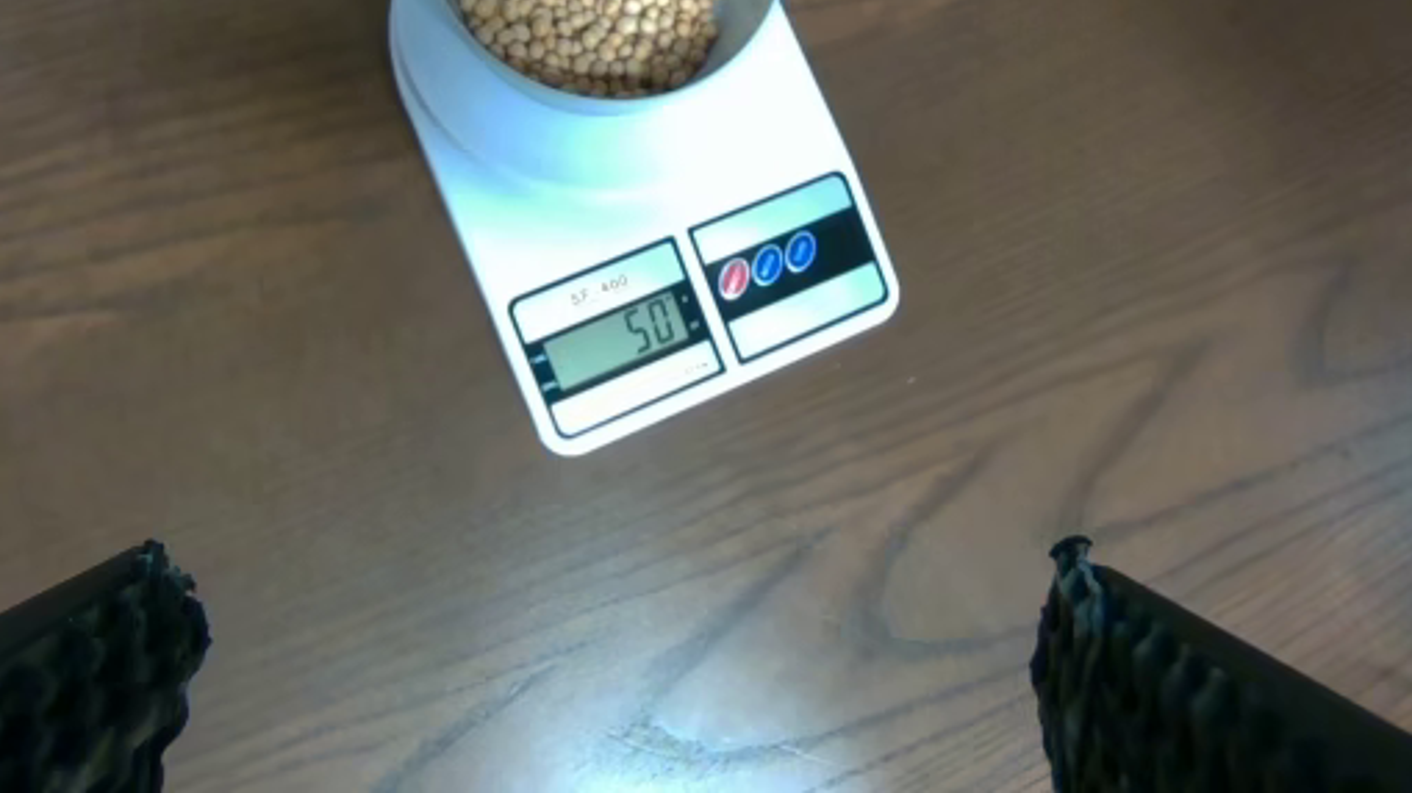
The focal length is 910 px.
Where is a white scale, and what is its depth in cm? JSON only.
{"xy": [669, 237], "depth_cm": 33.9}
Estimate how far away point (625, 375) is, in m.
0.34
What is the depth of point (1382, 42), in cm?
43.1
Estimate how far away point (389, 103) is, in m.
0.35
